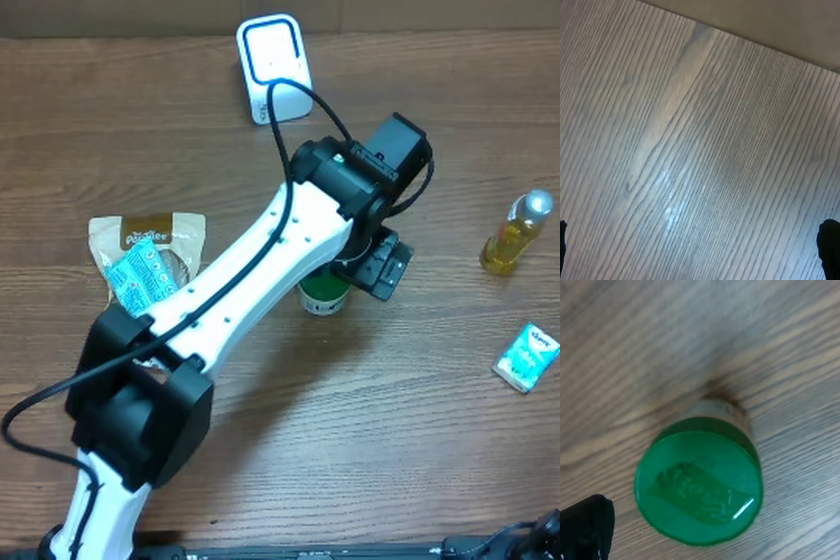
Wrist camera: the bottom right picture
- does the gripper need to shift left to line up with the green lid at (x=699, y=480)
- Yes.
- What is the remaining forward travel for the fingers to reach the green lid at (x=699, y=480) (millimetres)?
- 25 millimetres.
